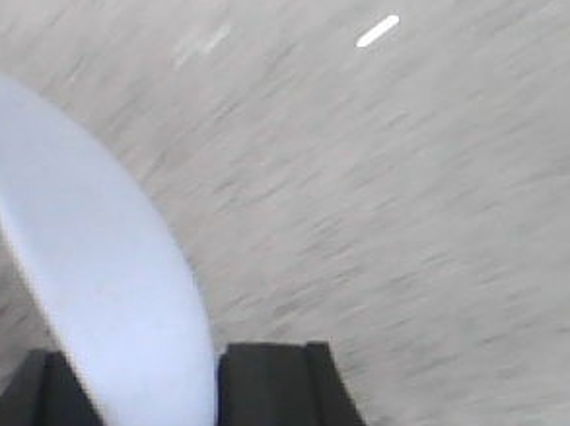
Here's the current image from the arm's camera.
Find the depth of the point at (462, 390). Report lengths in millimeters. Return JSON.
=> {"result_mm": 260}
Looking at this photo, what's the depth of the point at (452, 14)? Report lengths in millimeters. Return JSON.
=> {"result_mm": 280}
Please report the distance between the lens and the point at (113, 411). Report lengths in millimeters. Return JSON.
=> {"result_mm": 93}
Can you tell how far the point at (395, 185) is from the camera? Report lengths in millimeters. Return JSON.
=> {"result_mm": 267}
How far apart, point to point, are the point at (113, 411) and the point at (349, 244)? Report lengths in millimeters. Return JSON.
=> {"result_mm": 172}
